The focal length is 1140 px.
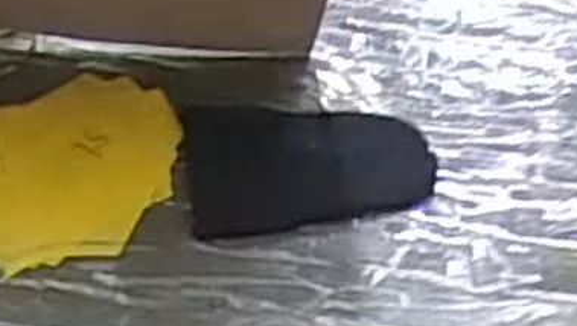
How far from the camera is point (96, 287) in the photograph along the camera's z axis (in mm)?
498

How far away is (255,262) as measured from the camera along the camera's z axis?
1.706 feet

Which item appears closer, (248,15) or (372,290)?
(372,290)

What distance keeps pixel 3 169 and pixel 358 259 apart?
17.5cm

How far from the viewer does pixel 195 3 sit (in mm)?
644

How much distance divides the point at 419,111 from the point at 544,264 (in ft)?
0.418

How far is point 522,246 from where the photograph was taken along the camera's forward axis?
538mm

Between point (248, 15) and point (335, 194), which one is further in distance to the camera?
point (248, 15)

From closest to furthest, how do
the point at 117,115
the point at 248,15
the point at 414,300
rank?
1. the point at 414,300
2. the point at 117,115
3. the point at 248,15

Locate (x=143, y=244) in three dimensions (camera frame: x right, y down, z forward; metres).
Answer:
(-0.066, 0.037, 0.520)

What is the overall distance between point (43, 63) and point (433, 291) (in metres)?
0.252

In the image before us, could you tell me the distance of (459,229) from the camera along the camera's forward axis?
1.794 ft

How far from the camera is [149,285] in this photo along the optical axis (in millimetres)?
504

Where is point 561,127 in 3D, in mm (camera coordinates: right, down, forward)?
(144, -19, 614)

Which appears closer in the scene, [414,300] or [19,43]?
[414,300]

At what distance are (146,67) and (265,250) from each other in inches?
6.02

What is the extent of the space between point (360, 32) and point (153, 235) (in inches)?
8.54

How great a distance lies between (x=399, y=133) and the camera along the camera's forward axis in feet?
1.983

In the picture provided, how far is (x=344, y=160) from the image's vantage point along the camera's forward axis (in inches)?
22.70

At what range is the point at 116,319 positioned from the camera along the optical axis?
1.593ft

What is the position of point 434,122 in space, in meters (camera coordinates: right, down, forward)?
(0.078, -0.022, 0.616)

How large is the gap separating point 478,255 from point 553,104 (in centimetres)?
13.6

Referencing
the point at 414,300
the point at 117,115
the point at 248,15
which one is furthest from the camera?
the point at 248,15
